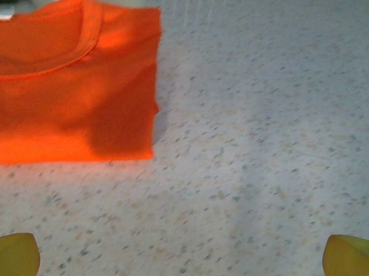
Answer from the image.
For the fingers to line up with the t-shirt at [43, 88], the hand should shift 9.5 cm left.
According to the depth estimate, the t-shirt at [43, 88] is 19.7 cm from the camera.
